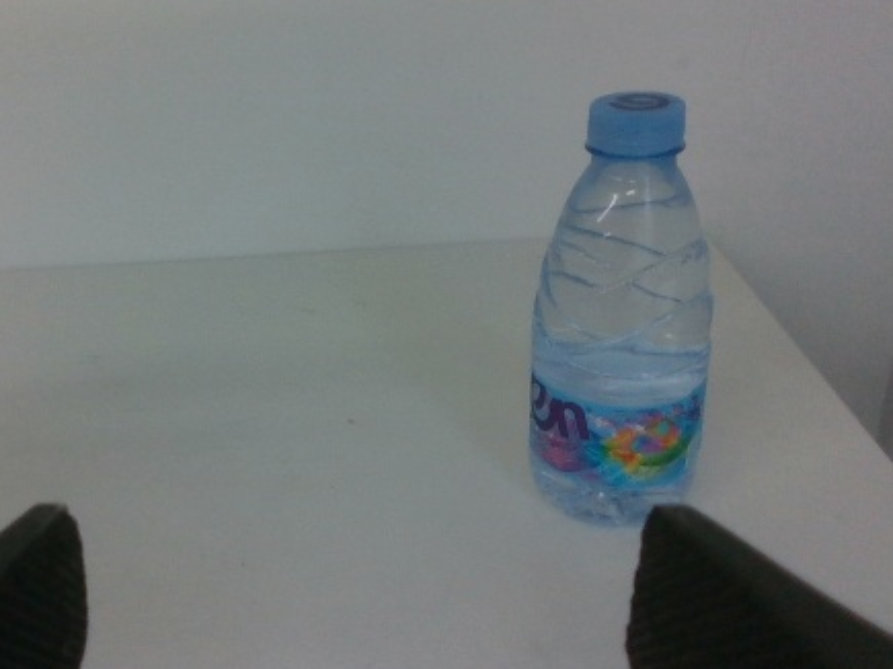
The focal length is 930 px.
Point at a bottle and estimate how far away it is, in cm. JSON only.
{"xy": [625, 300], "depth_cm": 33.5}
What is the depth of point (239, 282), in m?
0.62
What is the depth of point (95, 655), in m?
0.34
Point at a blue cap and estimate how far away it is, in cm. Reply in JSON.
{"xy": [637, 120], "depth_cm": 31.2}
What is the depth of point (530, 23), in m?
0.57
